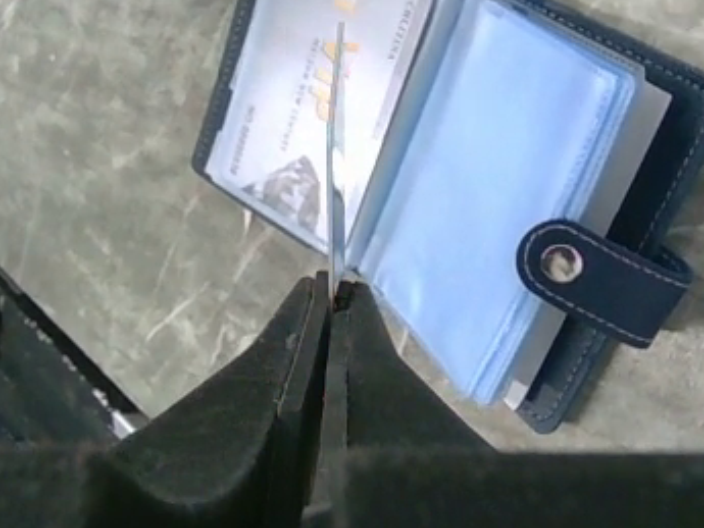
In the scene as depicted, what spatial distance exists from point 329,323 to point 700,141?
0.125 meters

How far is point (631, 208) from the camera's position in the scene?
217mm

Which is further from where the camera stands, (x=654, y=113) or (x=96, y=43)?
(x=96, y=43)

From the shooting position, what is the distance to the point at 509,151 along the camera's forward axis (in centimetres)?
22.7

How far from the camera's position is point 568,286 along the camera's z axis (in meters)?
0.210

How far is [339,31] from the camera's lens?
0.862 feet

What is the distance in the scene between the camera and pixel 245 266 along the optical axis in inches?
13.08

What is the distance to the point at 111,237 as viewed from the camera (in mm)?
389

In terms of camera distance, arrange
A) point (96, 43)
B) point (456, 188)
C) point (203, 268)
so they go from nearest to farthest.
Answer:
point (456, 188) → point (203, 268) → point (96, 43)

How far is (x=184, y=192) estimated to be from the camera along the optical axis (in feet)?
1.153

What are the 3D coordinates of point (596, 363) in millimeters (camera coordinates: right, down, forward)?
(66, 26, 240)

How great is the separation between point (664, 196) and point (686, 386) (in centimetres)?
5.0

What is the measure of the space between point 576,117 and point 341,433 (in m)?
0.146

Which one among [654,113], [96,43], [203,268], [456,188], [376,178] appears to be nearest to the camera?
[654,113]

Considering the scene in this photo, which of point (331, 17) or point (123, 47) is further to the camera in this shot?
point (123, 47)

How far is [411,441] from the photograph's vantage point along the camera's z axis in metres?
0.081

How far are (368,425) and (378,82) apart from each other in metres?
0.188

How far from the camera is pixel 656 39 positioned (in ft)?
0.714

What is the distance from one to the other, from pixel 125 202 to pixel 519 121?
0.687 ft

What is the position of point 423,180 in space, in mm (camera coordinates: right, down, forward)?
(21, -25, 258)

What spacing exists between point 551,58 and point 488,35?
0.087 ft

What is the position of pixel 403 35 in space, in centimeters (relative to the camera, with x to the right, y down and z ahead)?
(1.5, -6.6, 25.2)

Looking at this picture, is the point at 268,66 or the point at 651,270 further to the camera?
the point at 268,66
